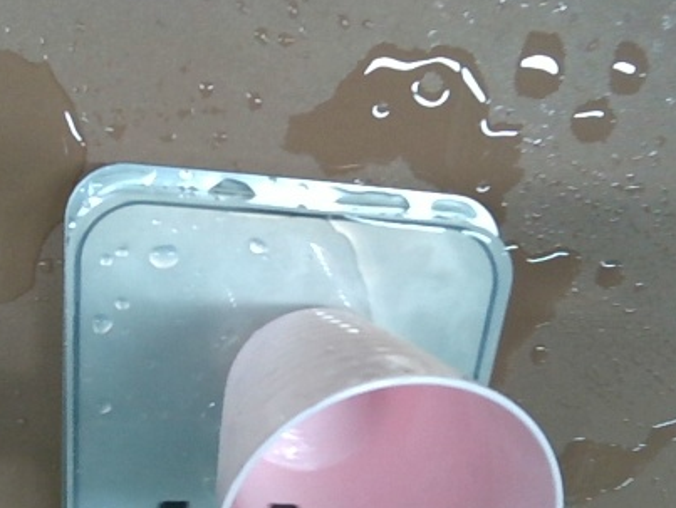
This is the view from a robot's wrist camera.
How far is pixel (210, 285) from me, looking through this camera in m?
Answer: 0.197 metres
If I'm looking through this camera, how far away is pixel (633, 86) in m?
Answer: 0.255 metres
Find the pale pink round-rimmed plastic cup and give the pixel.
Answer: (398, 482)
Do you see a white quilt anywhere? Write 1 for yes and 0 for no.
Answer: 0
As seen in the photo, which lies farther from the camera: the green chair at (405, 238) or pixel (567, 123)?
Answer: I can't answer that: there isn't a green chair in the photo.
